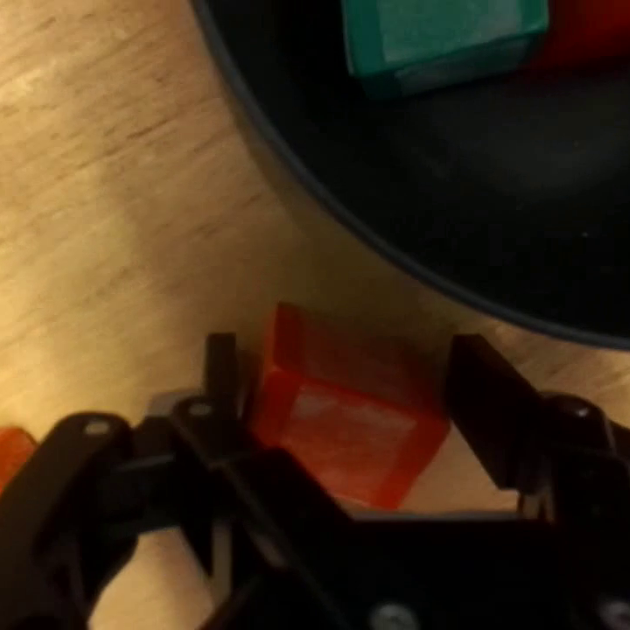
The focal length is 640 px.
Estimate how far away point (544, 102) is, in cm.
15.7
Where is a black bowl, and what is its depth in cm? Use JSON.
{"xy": [576, 195], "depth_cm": 15.5}
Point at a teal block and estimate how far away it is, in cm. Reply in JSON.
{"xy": [424, 45], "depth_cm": 12.8}
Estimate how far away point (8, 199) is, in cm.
16.6
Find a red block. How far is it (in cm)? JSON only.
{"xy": [346, 409], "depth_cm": 14.1}
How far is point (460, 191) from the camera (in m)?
0.154
